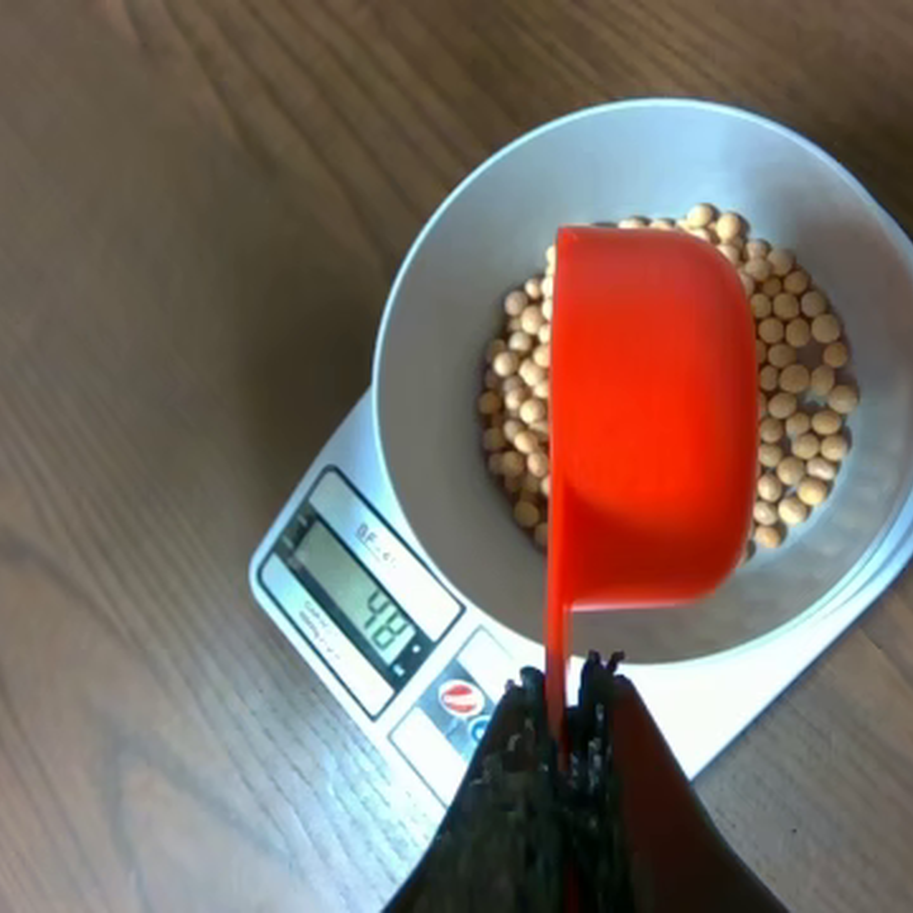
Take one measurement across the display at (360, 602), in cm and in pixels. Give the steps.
Real size ≈ 5.1 cm
Edges: (301, 538), (402, 648)
Size in pixels = √((402 − 301)² + (648 − 538)²) = 149 px
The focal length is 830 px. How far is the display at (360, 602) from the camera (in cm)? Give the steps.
Depth = focal length × real size / size in pixels = 830 × 5.1 / 149 = 28.4 cm
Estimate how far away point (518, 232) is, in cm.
20.1
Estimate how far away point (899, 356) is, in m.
0.173
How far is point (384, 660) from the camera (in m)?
0.266
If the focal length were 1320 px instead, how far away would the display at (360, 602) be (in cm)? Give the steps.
Depth = focal length × real size / size in pixels = 1320 × 5.1 / 149 = 45.2 cm
